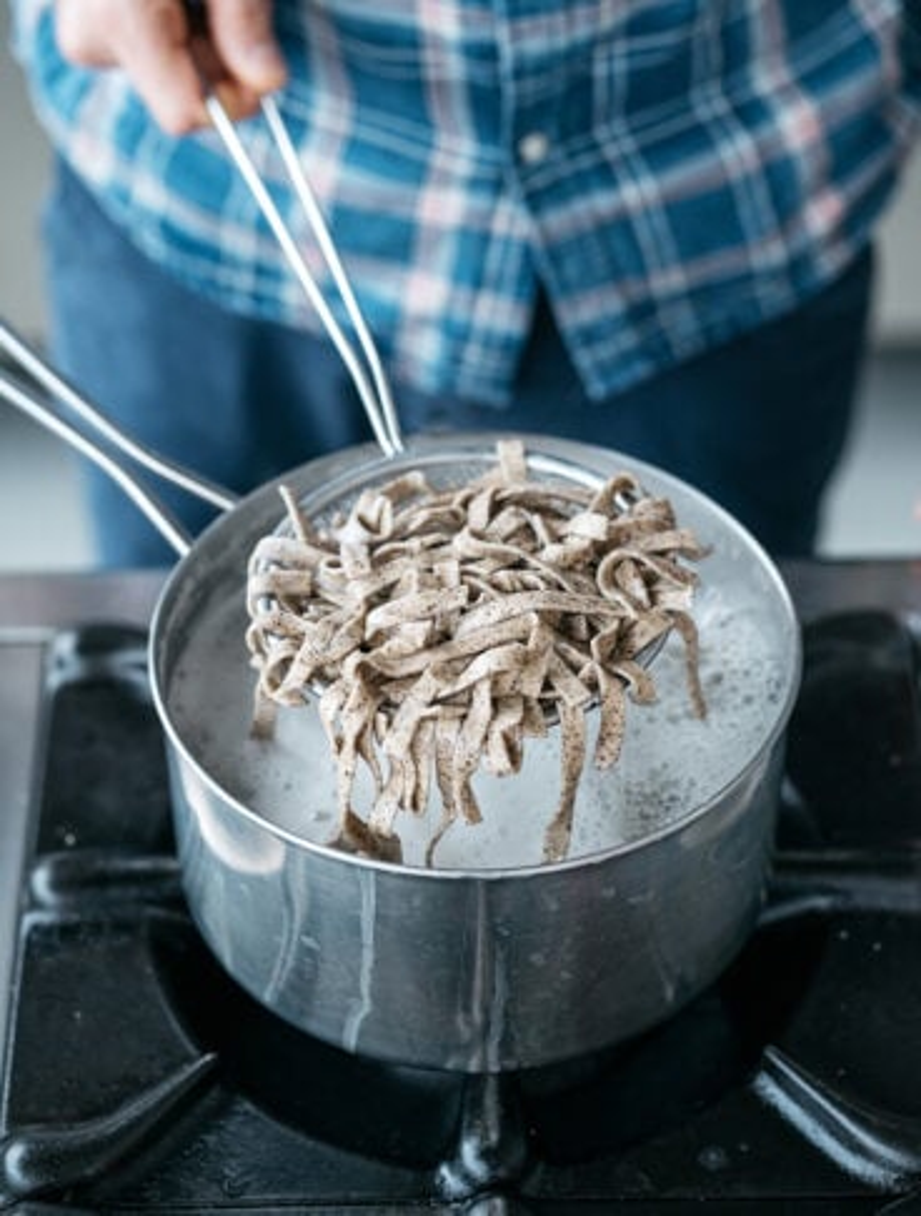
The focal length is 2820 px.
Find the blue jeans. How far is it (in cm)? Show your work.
Pixel: (309, 399)
Opposite edges: (53, 354), (842, 421)
Size in pixels = √((842 − 53)² + (421 − 354)²) = 792 px
Actual size ≈ 37.6 cm
Depth = focal length × actual size ÷ size in pixels = 2820 × 37.6 ÷ 792 = 133.9 cm
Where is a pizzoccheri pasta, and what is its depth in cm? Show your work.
Pixel: (469, 636)
Opposite edges: (259, 696), (699, 556)
Size in pixels = √((699 − 259)² + (696 − 556)²) = 462 px
Actual size ≈ 14.8 cm
Depth = focal length × actual size ÷ size in pixels = 2820 × 14.8 ÷ 462 = 90.3 cm
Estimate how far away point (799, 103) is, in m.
1.244
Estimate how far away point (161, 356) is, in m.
1.334
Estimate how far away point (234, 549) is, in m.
0.985
